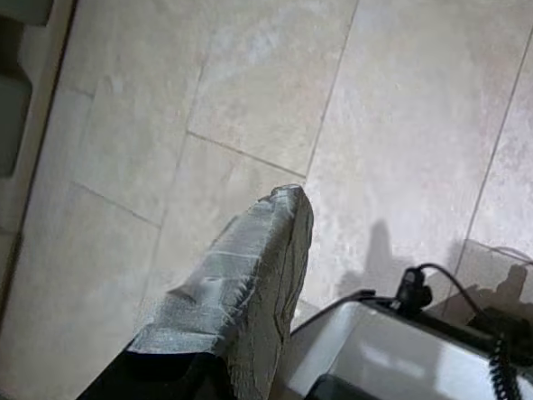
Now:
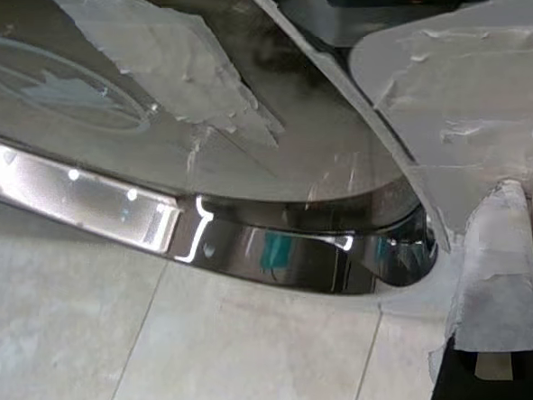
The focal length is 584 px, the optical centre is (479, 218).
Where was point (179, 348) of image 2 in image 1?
[382, 33]
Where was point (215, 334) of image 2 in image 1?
[409, 21]
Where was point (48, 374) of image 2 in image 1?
[289, 58]
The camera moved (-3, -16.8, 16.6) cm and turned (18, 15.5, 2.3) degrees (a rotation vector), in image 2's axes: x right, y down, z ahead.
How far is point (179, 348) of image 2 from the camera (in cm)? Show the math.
Match in image 1: (382, 33)
Lens distortion: small
Corrected for the turn = (382, 33) rotated by (-18, -15.5, -2.3) degrees = (212, 223)
Parallax in y = 223 - 348 = -125 px
Pixels from centre = 223 - 218 = 5 px
Depth = (focal length × move down - pixels from centre × move ahead) / parallax = (584 × (-16.8) - 5 × 16.6) / (-125) = (-9811.2 - 83) / (-125) = -9894.2 / (-125) = 79.2 cm
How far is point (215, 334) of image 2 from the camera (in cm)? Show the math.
Match in image 1: (409, 21)
Lens distortion: small
Corrected for the turn = (409, 21) rotated by (-18, -15.5, -2.3) degrees = (242, 212)
Parallax in y = 212 - 334 = -122 px
Pixels from centre = 212 - 218 = -6 px
Depth = (focal length × move down - pixels from centre × move ahead) / parallax = (584 × (-16.8) - (-6) × 16.6) / (-122) = (-9811.2 - (-99.6)) / (-122) = -9711.6 / (-122) = 79.6 cm
